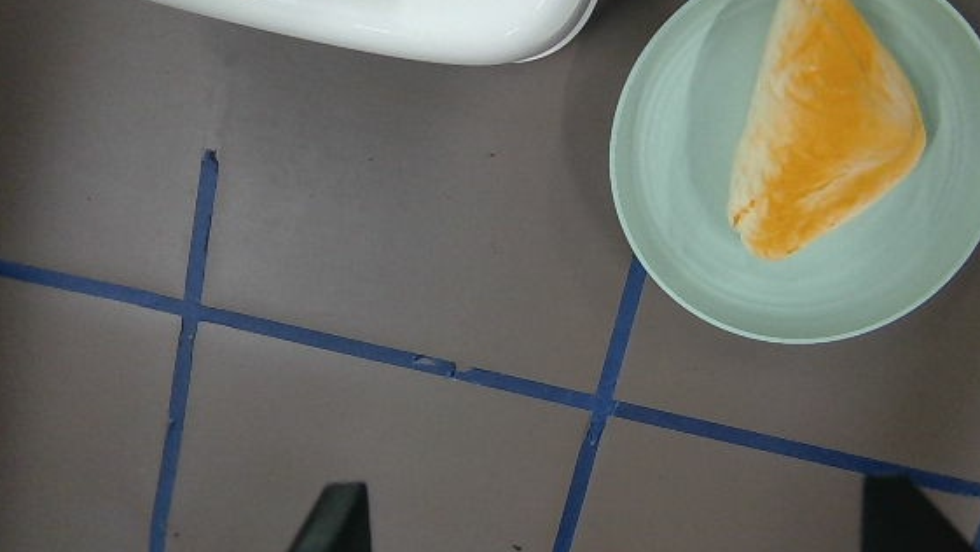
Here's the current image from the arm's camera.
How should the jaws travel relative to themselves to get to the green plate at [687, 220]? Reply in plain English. Roughly 61 mm to the right, 23 mm up and 279 mm forward.
